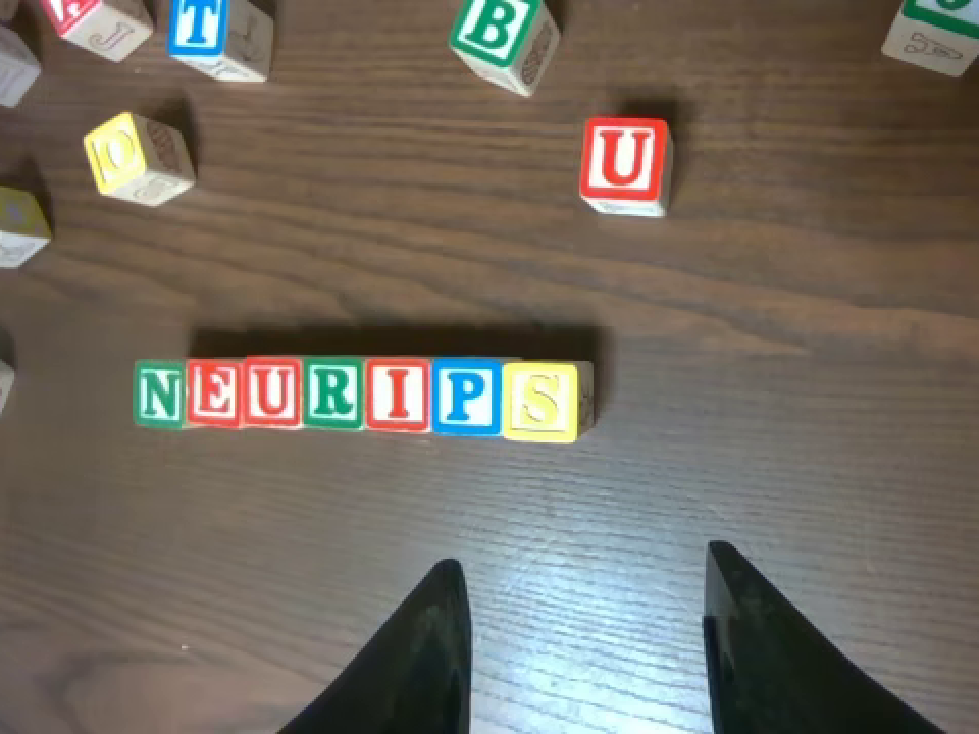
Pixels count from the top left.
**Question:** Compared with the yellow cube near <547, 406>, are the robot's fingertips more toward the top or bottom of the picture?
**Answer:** The robot's fingertips are nearer the bottom of the picture than the yellow cube near <547, 406>.

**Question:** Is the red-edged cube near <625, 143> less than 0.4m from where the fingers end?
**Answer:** Yep.

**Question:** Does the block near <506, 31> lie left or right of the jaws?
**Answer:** Easy: left.

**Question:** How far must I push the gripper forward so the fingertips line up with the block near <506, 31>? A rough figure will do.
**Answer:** 0.21m more.

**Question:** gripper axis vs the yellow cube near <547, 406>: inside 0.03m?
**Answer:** Nope.

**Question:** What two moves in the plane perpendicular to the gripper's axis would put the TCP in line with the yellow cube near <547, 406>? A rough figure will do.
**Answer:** Move the gripper 0.01m left and 0.05m down.

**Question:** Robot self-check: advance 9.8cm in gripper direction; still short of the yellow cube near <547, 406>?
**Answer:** Yep.

